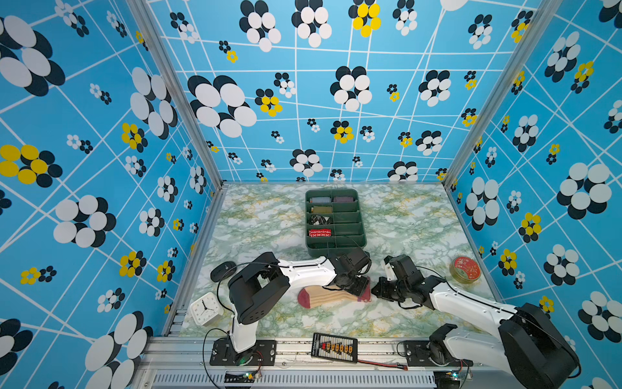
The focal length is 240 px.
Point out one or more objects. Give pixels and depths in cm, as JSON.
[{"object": "red black wire", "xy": [364, 362], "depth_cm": 73.0}, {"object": "red green tape roll", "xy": [467, 267], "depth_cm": 89.5}]
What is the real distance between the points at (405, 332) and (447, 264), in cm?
32.5
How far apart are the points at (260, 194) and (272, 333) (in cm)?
62.5
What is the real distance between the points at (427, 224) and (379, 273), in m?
0.344
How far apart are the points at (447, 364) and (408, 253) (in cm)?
37.9
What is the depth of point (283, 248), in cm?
99.5
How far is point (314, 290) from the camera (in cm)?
86.6
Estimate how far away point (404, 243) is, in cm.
100.2
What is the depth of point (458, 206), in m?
1.166
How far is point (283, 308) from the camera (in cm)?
84.4
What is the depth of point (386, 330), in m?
0.798
